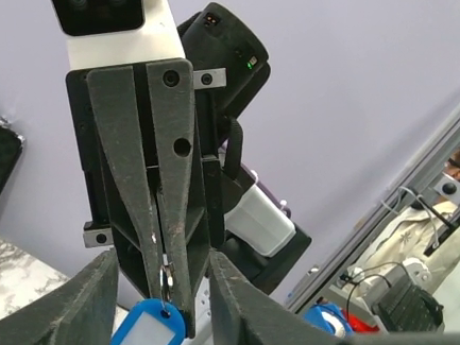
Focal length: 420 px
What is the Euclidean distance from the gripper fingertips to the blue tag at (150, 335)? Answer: 3 centimeters
